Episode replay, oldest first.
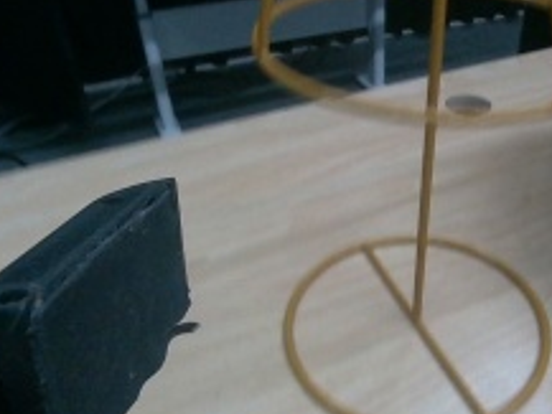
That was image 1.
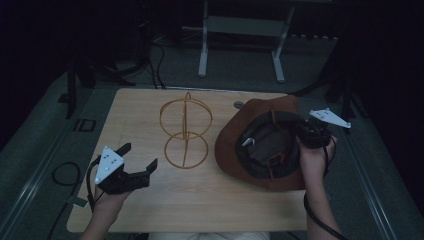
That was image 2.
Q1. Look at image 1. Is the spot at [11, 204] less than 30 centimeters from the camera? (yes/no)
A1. No

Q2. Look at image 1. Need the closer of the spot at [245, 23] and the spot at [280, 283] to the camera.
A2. spot at [280, 283]

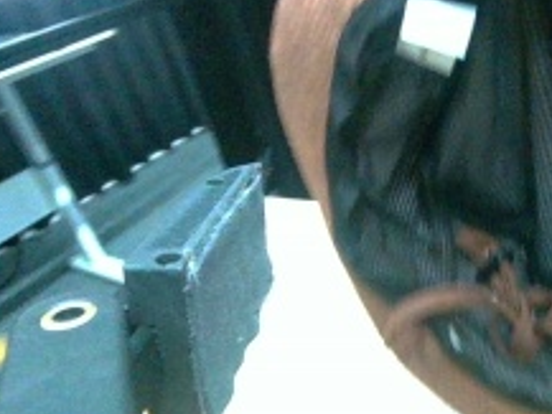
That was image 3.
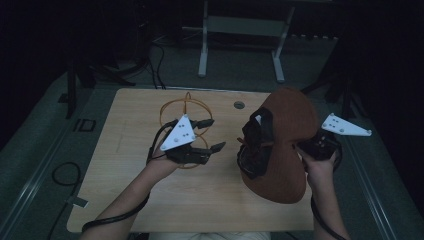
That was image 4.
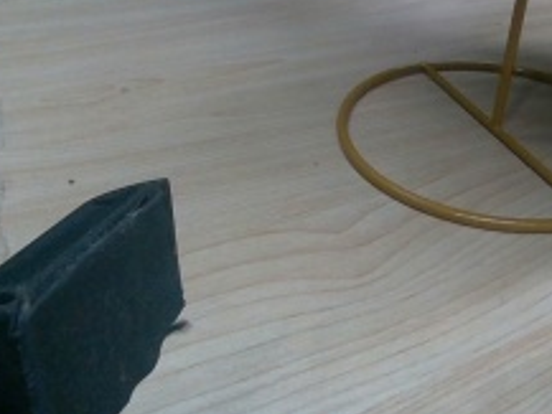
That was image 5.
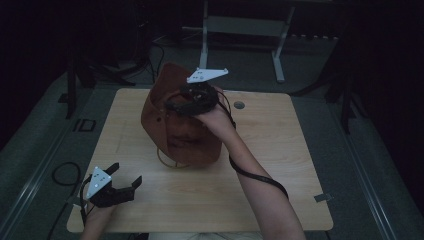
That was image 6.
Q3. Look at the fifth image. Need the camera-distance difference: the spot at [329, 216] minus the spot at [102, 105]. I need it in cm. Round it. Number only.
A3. -9

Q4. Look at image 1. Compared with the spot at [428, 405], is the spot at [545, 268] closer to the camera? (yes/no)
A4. No

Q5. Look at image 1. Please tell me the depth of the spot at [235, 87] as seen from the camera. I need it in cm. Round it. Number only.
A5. 216

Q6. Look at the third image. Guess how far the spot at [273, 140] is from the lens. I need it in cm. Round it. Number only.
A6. 160

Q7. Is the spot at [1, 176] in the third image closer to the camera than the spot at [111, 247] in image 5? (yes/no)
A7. No

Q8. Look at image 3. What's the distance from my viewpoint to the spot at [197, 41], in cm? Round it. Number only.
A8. 148

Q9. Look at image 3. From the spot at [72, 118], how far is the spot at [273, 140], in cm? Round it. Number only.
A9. 106

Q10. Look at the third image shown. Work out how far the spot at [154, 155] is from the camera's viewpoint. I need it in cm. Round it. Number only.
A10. 262

